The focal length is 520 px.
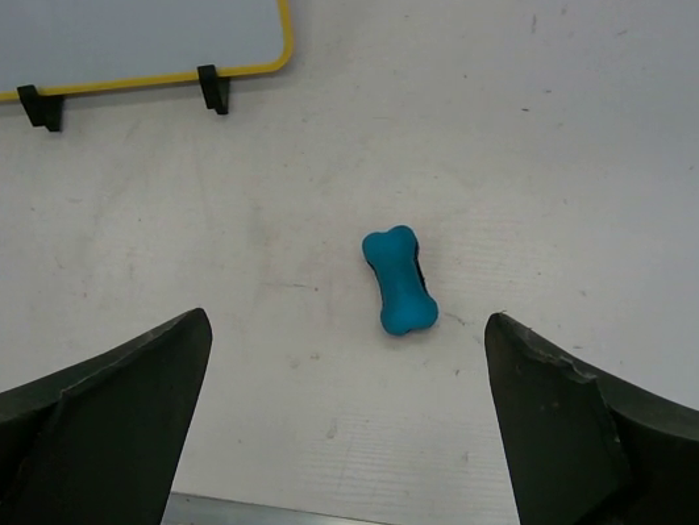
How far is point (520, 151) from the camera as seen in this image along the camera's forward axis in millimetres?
370

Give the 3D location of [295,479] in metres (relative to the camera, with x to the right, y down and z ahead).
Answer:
(-0.038, 0.152, 0.359)

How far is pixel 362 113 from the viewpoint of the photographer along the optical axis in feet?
1.295

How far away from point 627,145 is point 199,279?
0.328m

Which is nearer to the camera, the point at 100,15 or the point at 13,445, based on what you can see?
the point at 13,445

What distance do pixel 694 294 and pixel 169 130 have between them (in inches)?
16.02

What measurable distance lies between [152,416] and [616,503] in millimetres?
92

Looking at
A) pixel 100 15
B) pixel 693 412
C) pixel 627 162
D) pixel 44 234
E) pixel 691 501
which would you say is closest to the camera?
pixel 691 501

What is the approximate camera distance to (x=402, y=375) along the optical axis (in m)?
0.359

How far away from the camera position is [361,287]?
37.4cm

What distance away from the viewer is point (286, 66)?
1.351ft

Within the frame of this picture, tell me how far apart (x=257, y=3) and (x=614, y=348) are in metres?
0.343

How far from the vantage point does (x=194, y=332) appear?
14.0 centimetres

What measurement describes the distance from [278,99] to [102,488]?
35.8cm

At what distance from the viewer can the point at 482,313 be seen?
356 millimetres

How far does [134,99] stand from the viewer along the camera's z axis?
43.0cm

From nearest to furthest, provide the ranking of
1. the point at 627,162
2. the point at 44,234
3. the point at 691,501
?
the point at 691,501 < the point at 627,162 < the point at 44,234

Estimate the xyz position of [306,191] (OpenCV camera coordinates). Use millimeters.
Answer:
(-33, -54, 392)

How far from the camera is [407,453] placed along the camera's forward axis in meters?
0.350

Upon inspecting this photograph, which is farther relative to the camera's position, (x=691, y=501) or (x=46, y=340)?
(x=46, y=340)

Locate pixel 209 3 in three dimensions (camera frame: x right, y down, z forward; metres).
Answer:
(-0.099, -0.185, 0.369)

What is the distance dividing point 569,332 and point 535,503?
0.863 ft

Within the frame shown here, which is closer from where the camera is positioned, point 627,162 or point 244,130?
point 627,162
